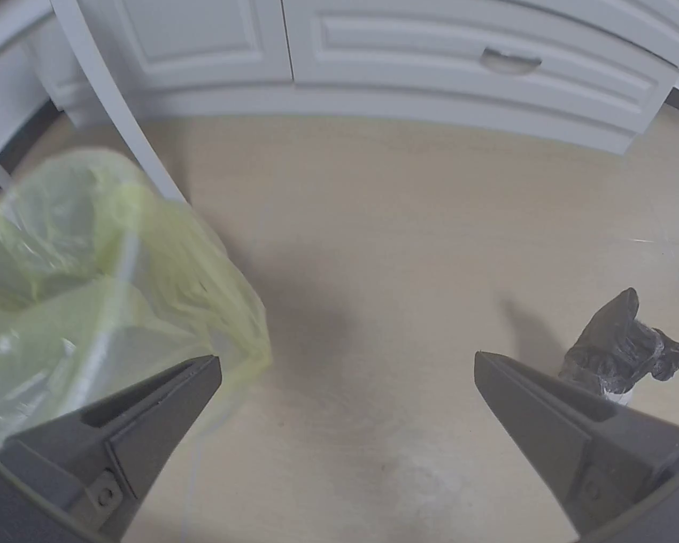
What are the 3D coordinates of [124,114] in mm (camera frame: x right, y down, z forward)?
(-263, -177, 246)

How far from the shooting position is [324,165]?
1.510ft

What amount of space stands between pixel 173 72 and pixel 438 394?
2.421ft

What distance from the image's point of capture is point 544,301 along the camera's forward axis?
0.337 metres

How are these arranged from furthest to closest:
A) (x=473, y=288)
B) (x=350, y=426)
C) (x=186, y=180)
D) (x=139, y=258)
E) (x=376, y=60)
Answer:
(x=186, y=180), (x=376, y=60), (x=473, y=288), (x=350, y=426), (x=139, y=258)

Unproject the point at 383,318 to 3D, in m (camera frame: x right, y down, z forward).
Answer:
(0.054, 0.058, 0.344)

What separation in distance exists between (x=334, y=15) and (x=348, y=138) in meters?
0.224

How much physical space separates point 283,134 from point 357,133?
150mm

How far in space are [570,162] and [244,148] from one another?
681 mm

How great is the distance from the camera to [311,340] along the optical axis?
338 millimetres

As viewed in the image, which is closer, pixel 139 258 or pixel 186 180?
pixel 139 258

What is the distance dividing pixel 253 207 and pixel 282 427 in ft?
1.038

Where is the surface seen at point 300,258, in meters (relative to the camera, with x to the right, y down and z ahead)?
(-0.054, -0.017, 0.386)

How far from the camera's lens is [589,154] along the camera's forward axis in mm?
460

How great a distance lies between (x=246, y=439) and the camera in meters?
0.290

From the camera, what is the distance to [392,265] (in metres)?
0.374

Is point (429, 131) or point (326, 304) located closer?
point (326, 304)

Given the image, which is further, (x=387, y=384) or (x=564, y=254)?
(x=564, y=254)

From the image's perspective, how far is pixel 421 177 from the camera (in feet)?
1.442

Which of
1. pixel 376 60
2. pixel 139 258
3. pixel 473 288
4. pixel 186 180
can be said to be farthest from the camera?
pixel 186 180

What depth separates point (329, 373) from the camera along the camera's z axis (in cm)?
32.0

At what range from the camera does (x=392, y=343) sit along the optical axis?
13.01 inches

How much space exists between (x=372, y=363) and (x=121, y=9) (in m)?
0.760
